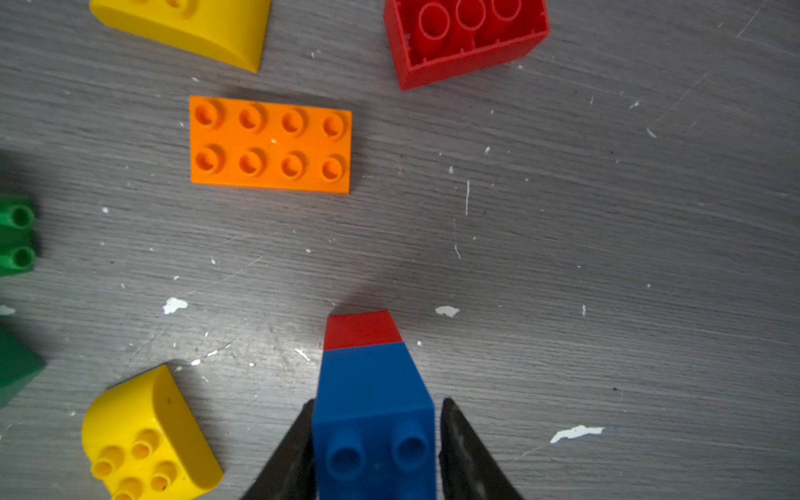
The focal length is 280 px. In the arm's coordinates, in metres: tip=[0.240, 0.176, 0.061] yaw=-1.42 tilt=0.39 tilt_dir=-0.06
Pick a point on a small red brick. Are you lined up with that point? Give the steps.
Small red brick: at (361, 329)
Where the gripper would land: (387, 412)
Gap right in the picture ≈ -0.009 m
Gap up in the picture ≈ 0.020 m
Picture right, in the arm's axes = (cos(yaw), sin(yaw)) = (cos(-1.42), sin(-1.42)) = (0.150, -0.989)
Picture up, in the arm's axes = (-sin(yaw), cos(yaw)) = (0.989, 0.150)
Move = gap right · picture right + gap up · picture up = -0.009 · (0.150, -0.989) + 0.020 · (0.989, 0.150) = (0.018, 0.012) m
New position = tip + move = (0.240, 0.176) + (0.018, 0.012) = (0.258, 0.188) m
Length of the move = √(0.018² + 0.012²) = 0.022 m
Lined up (within 0.02 m)? 0.022 ≥ 0.02, so no
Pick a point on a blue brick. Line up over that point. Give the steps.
Blue brick: at (368, 376)
Where the gripper would land: (387, 412)
Gap right in the picture ≈ -0.007 m
Gap up in the picture ≈ 0.019 m
Picture right, in the arm's axes = (cos(yaw), sin(yaw)) = (cos(-1.42), sin(-1.42)) = (0.150, -0.989)
Picture up, in the arm's axes = (-sin(yaw), cos(yaw)) = (0.989, 0.150)
Move = gap right · picture right + gap up · picture up = -0.007 · (0.150, -0.989) + 0.019 · (0.989, 0.150) = (0.018, 0.010) m
New position = tip + move = (0.240, 0.176) + (0.018, 0.010) = (0.258, 0.186) m
Length of the move = √(0.018² + 0.010²) = 0.021 m
Lined up before moving (within 0.02 m)? 0.021 ≥ 0.02, so no
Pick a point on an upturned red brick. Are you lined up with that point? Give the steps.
Upturned red brick: at (467, 38)
Where the gripper would land: (387, 412)
Gap right in the picture ≈ 0.034 m
Gap up in the picture ≈ 0.131 m
Picture right, in the arm's axes = (cos(yaw), sin(yaw)) = (cos(-1.42), sin(-1.42)) = (0.150, -0.989)
Picture up, in the arm's axes = (-sin(yaw), cos(yaw)) = (0.989, 0.150)
Move = gap right · picture right + gap up · picture up = 0.034 · (0.150, -0.989) + 0.131 · (0.989, 0.150) = (0.135, -0.014) m
New position = tip + move = (0.240, 0.176) + (0.135, -0.014) = (0.375, 0.162) m
Length of the move = √(0.135² + (-0.014)²) = 0.136 m
Lined up (within 0.02 m)? 0.136 ≥ 0.02, so no
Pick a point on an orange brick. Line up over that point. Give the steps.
Orange brick: at (270, 144)
Where the gripper would land: (387, 412)
Gap right in the picture ≈ -0.044 m
Gap up in the picture ≈ 0.089 m
Picture right, in the arm's axes = (cos(yaw), sin(yaw)) = (cos(-1.42), sin(-1.42)) = (0.150, -0.989)
Picture up, in the arm's axes = (-sin(yaw), cos(yaw)) = (0.989, 0.150)
Move = gap right · picture right + gap up · picture up = -0.044 · (0.150, -0.989) + 0.089 · (0.989, 0.150) = (0.081, 0.057) m
New position = tip + move = (0.240, 0.176) + (0.081, 0.057) = (0.321, 0.233) m
Length of the move = √(0.081² + 0.057²) = 0.099 m
Lined up before moving (within 0.02 m)? 0.099 ≥ 0.02, so no
